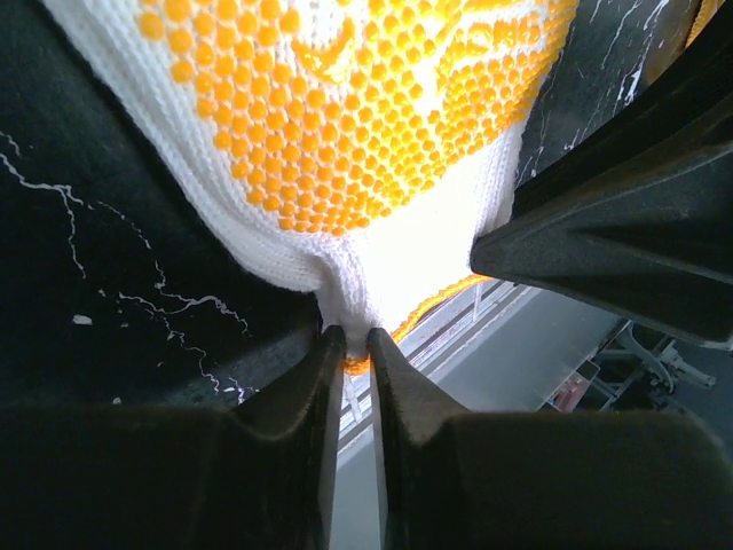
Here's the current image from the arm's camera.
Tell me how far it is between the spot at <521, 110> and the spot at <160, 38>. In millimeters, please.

102 mm.

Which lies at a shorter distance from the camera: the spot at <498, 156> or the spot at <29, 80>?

The spot at <29, 80>.

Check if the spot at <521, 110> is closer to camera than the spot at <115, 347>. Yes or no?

No.

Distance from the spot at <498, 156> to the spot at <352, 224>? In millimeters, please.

56 mm.

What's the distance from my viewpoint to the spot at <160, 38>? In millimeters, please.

64 mm.

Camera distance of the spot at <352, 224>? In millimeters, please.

110 mm.

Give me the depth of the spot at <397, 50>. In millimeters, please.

88 mm.

